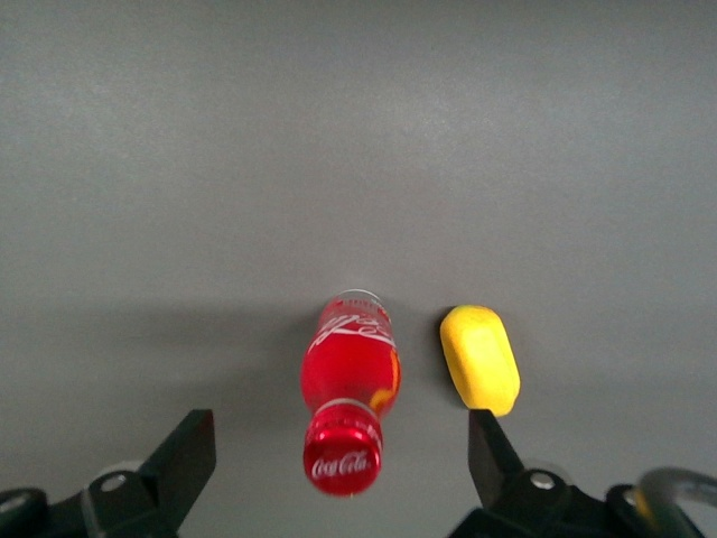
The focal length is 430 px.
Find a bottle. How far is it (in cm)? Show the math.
Pixel: (350, 367)
Edge pixels: (303, 392), (397, 392)
Span in the image = 397 - 303 = 94 px
True span ≈ 4.4 cm
Distance = focal length × true span / span in the image = 430 × 4.4 / 94 = 20.1 cm
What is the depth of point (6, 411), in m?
0.335
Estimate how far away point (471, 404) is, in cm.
29.9
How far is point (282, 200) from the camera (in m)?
0.316
